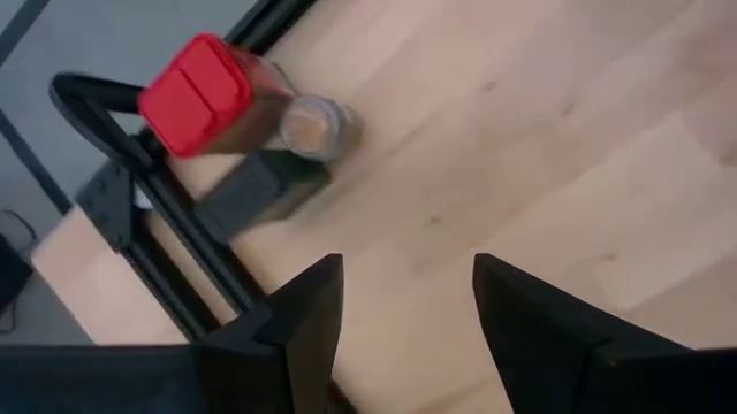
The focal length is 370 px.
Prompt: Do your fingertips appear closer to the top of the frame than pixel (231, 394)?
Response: Yes.

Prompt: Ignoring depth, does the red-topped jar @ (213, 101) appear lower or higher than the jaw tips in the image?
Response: The red-topped jar @ (213, 101) is higher in the image.

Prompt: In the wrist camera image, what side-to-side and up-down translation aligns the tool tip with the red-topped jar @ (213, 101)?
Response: Move 3.8 inches to the left and 1.7 inches up.

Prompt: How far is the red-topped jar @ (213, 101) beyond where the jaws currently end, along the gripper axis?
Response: Around 4.4 inches to go.

